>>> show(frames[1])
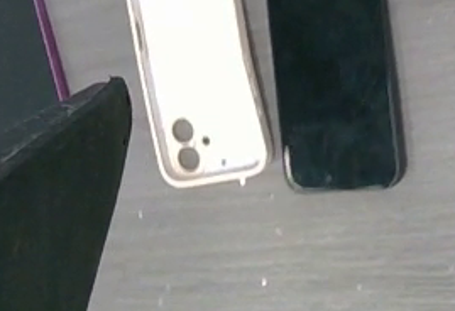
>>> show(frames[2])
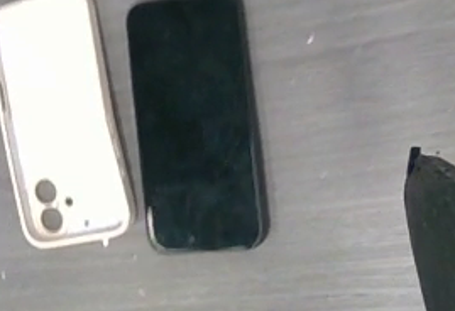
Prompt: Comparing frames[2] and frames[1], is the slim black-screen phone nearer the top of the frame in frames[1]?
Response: yes

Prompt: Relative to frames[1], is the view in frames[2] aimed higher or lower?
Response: higher

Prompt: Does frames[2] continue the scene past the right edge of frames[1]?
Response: yes

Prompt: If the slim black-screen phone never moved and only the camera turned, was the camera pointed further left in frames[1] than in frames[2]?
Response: yes

